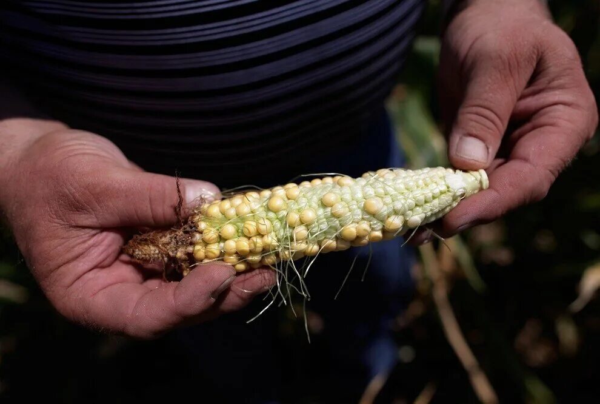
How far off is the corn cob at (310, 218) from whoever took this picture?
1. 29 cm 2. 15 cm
1
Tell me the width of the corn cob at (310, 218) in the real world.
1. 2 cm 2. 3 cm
2
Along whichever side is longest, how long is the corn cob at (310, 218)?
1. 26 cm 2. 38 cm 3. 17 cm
3
